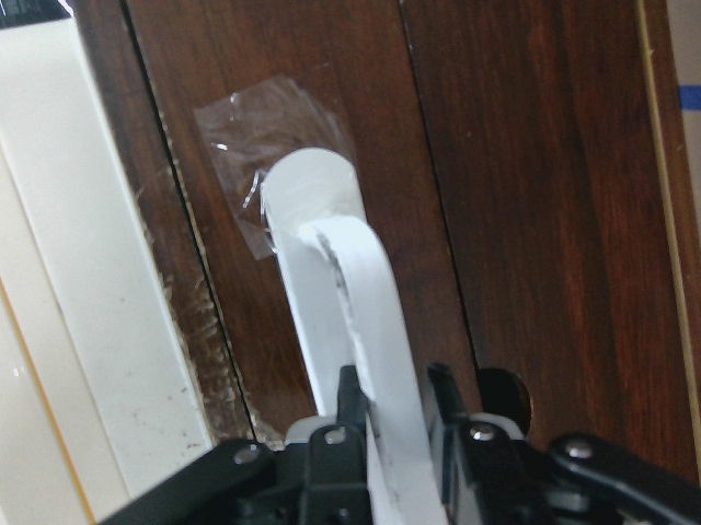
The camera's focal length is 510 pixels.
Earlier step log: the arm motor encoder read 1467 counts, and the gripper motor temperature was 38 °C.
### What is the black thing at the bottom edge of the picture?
A robot gripper

### Give the depth of the point located at (329, 240) relative to the camera. A rough figure will do. Write numbers in words.
Fourteen centimetres

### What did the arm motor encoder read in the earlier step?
The arm motor encoder read 1467 counts.

### Depth estimate for the point at (365, 436), please. A rough figure will do. Write numbers in words.
Twelve centimetres

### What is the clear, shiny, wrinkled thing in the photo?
It looks like a piece of clear tape or plastic film.

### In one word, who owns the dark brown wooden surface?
Unknown

